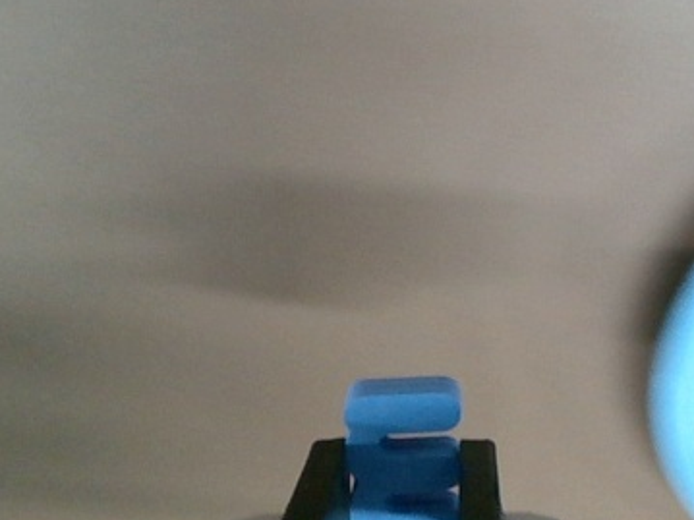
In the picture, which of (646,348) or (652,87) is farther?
(646,348)

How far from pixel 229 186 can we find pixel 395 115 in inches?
2.50

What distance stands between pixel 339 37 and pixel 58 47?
9.2 centimetres

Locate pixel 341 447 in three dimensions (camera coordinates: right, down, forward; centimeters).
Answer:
(-0.1, 3.8, 15.6)

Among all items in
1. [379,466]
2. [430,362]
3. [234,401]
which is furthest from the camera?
[234,401]

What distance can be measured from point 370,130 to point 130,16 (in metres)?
0.083

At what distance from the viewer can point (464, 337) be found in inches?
10.76

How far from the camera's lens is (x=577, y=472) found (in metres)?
0.292

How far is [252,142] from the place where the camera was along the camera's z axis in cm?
25.3

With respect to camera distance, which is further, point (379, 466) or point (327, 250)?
point (327, 250)

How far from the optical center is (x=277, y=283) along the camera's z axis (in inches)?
10.91

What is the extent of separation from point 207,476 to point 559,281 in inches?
6.67

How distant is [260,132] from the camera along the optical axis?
0.251 m

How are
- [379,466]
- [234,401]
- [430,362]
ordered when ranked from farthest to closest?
[234,401], [430,362], [379,466]

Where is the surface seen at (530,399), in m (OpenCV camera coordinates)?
(0.070, 0.053, 0.280)

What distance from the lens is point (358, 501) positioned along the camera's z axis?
0.151 metres

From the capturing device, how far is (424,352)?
0.918 feet

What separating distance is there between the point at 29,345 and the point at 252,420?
0.295 feet

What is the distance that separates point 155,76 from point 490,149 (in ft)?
0.363

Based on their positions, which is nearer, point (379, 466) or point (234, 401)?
point (379, 466)

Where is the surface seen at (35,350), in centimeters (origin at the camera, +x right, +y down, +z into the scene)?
(-11.9, 3.4, 31.1)

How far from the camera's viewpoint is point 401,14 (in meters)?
0.224

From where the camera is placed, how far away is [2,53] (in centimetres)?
25.5
